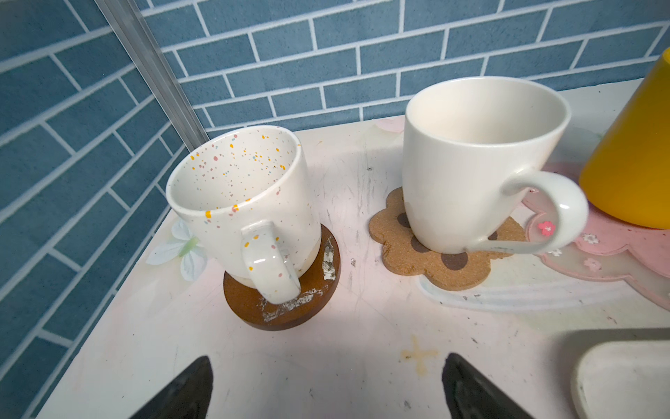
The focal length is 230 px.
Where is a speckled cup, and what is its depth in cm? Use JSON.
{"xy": [238, 191], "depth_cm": 20.3}
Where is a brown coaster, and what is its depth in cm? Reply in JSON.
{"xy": [454, 272], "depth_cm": 18.9}
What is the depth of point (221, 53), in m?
0.366
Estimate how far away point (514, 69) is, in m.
0.346
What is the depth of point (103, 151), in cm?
30.5
